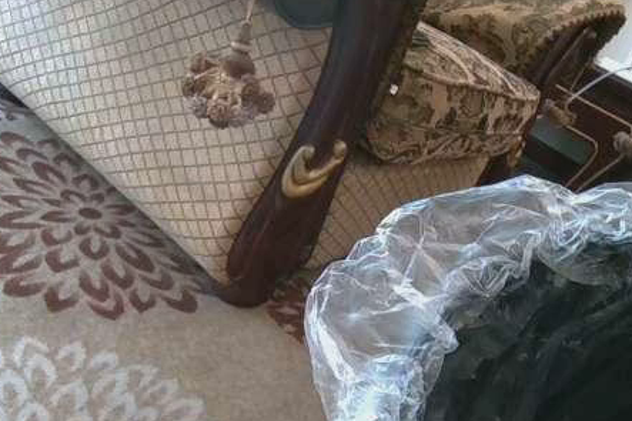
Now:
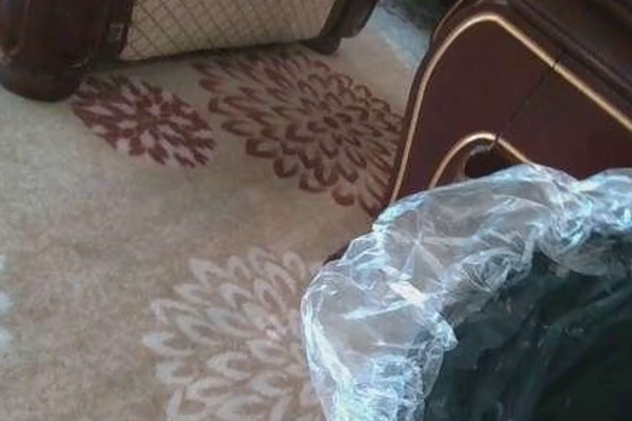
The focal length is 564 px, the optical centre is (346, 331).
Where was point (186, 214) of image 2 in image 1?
hidden
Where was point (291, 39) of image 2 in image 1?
hidden
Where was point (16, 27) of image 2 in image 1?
[242, 261]
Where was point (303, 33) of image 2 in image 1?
hidden
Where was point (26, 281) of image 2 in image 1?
out of view
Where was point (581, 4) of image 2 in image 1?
out of view
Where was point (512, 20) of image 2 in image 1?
out of view
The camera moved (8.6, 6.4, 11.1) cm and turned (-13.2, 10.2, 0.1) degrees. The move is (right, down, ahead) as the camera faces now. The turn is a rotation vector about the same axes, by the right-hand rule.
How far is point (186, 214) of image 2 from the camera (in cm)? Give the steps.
In image 1: hidden, so can't triangulate
Estimated depth: about 76.4 cm
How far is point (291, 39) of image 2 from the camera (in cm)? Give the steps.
In image 1: hidden, so can't triangulate
Estimated depth: about 119.8 cm
